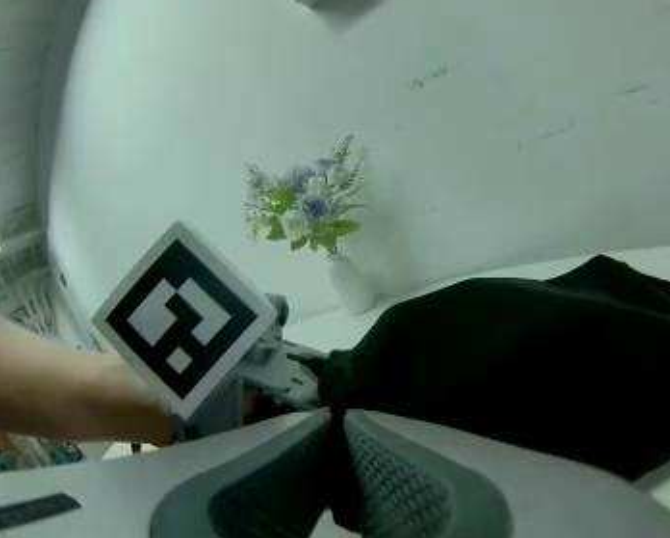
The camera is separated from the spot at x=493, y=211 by 16.6 inches.
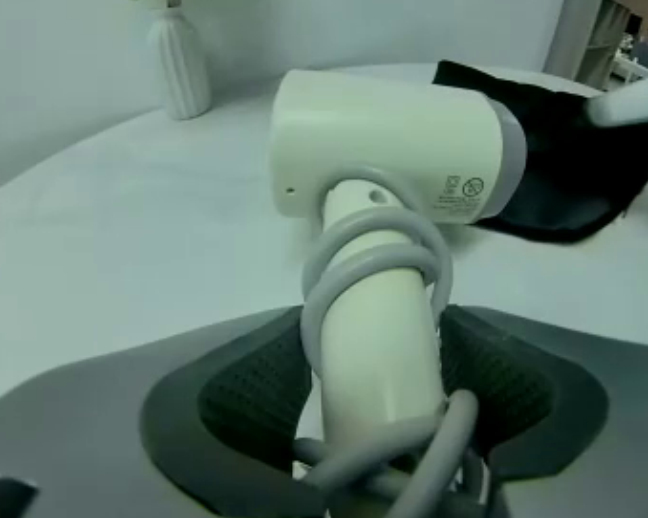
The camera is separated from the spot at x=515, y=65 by 25.3 inches.
